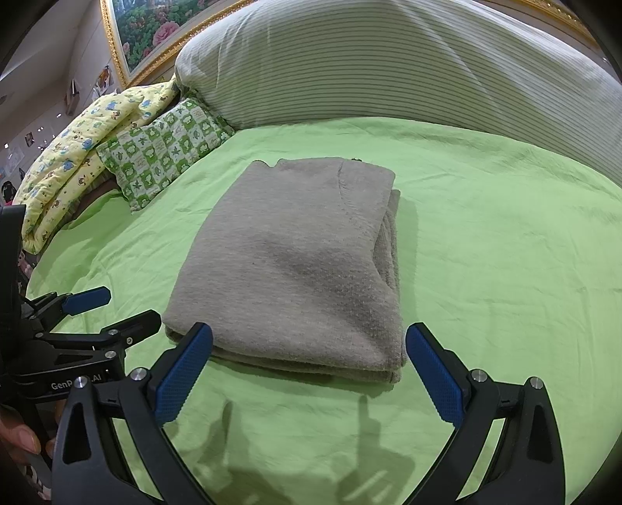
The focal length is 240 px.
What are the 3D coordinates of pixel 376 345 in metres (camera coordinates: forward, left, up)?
(0.150, -0.044, -0.059)

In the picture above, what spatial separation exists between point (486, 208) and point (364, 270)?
0.23m

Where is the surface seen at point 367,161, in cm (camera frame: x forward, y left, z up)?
(36.9, -9.4, 16.0)

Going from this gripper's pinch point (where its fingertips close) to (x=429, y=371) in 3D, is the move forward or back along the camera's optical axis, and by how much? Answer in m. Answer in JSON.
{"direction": "back", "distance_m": 0.046}

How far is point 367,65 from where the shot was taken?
352 mm

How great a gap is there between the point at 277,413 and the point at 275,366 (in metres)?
0.04

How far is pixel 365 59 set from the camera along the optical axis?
343mm

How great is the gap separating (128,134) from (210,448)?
0.68 metres

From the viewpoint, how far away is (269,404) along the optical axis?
6.73 inches

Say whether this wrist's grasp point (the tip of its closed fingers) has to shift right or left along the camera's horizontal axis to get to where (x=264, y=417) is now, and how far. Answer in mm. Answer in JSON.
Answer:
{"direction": "left", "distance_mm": 39}

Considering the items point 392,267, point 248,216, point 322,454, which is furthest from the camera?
point 248,216

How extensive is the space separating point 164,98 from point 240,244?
25.20 inches

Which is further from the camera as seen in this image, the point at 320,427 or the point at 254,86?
the point at 254,86

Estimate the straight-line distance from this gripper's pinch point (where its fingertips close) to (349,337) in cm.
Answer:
4.3

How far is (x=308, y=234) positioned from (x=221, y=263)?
85 millimetres

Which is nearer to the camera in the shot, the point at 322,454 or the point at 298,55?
the point at 322,454

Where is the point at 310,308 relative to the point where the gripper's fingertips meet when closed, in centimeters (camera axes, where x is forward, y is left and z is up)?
(4.8, 0.1, -0.1)

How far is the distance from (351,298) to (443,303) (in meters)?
0.10

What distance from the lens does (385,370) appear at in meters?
0.14

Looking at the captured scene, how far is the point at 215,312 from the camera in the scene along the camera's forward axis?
187 millimetres

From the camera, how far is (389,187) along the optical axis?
0.26 m

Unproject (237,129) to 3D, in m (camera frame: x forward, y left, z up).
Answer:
(0.568, 0.199, 0.349)

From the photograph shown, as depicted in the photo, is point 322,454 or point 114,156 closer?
point 322,454

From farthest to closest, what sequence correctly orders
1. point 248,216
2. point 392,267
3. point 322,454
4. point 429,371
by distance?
point 248,216
point 392,267
point 322,454
point 429,371

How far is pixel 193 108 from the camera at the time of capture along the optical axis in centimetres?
50.6

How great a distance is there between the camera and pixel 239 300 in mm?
190

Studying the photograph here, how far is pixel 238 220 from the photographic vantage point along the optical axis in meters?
0.24
